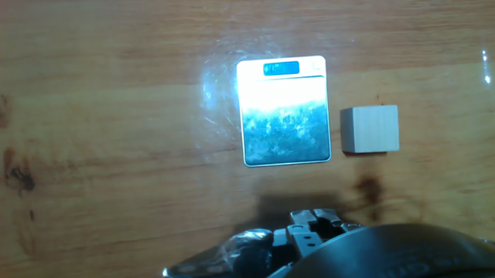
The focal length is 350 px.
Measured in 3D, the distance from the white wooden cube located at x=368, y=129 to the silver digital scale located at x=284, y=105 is 10.0 cm.
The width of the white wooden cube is 6.2 cm.
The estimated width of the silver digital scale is 10.3 cm.
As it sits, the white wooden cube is 5.0 cm tall.
